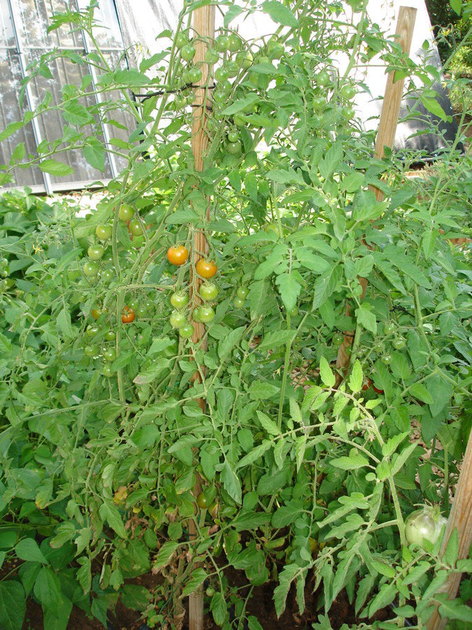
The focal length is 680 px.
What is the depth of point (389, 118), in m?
2.318
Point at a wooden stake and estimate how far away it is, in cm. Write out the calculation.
Location: (387, 132)
Endpoints: (342, 367), (409, 6)
Size in pixels = sqrt((409 - 342)^2 + (367 - 6)^2) = 367 px
Physical size: about 125.0 cm
Depth = focal length * physical size / size in pixels = 680 * 125.0 / 367 = 231.6 cm
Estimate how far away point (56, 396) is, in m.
2.494
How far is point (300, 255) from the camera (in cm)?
178.3
